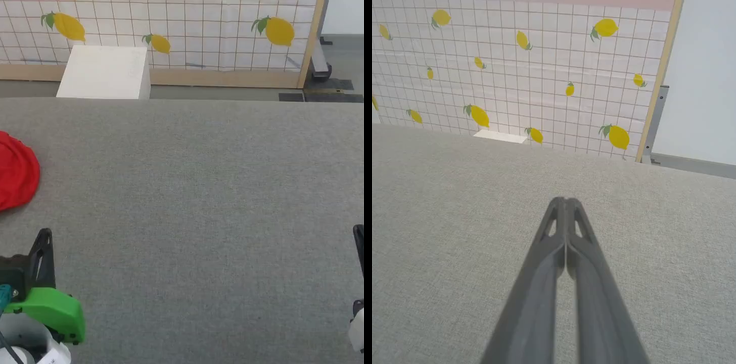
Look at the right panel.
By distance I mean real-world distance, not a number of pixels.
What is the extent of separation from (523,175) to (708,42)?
85.6 centimetres

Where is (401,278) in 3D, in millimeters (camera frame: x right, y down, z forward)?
(-151, 95, 245)

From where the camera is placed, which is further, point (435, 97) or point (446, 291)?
point (435, 97)

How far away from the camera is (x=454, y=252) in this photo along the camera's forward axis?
10.64 inches

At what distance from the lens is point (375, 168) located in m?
0.402

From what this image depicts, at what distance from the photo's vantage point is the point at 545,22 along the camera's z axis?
821 millimetres

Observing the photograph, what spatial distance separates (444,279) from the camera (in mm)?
245

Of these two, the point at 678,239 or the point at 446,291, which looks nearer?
the point at 446,291

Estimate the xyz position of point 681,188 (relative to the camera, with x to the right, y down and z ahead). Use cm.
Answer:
(20.3, 0.9, 39.8)

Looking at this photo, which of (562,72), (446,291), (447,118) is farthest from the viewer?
(447,118)

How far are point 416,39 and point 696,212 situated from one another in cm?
114.8

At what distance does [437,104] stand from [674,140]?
1.051 metres

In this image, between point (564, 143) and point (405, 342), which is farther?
point (564, 143)

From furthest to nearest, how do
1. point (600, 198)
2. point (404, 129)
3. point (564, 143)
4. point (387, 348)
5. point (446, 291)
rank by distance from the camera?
1. point (564, 143)
2. point (404, 129)
3. point (600, 198)
4. point (446, 291)
5. point (387, 348)

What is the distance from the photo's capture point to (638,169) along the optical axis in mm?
439

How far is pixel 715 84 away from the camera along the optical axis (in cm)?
89.9

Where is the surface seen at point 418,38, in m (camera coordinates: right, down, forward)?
(-0.536, -0.568, 0.968)

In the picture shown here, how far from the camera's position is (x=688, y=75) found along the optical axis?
2.969 feet

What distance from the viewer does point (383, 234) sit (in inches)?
11.25

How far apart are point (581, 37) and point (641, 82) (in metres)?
0.248

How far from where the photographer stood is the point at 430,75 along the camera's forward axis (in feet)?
3.425

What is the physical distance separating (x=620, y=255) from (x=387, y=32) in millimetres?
1245

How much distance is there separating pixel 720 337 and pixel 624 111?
31.50 inches
